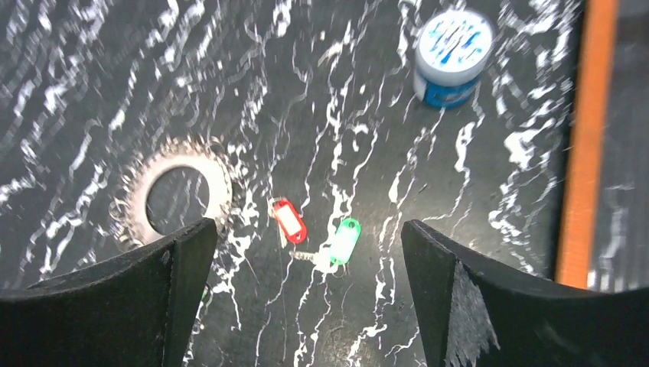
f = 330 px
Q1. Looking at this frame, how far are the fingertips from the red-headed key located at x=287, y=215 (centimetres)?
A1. 20.7 centimetres

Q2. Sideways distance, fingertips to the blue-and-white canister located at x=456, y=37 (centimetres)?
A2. right by 12.6 centimetres

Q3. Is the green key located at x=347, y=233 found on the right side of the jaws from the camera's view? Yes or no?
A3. yes

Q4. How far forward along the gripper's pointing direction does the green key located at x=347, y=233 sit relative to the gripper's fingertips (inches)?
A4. 3.9 inches

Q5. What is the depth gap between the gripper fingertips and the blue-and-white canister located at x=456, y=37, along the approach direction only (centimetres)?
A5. 20.4 centimetres

